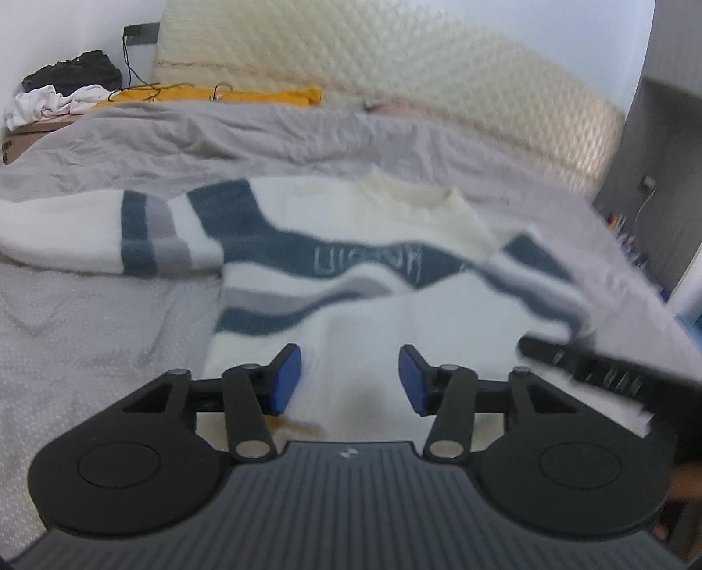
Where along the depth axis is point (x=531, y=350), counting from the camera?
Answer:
around 18.4 cm
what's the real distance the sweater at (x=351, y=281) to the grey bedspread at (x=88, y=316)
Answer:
around 24.8 cm
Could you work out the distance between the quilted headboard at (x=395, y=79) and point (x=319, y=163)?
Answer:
around 47.3 cm
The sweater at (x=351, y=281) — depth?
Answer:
around 28.9 cm
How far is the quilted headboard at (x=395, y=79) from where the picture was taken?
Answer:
around 87.1 cm
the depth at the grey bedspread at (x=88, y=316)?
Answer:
around 22.3 cm
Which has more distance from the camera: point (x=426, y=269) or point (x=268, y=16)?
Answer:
point (x=268, y=16)
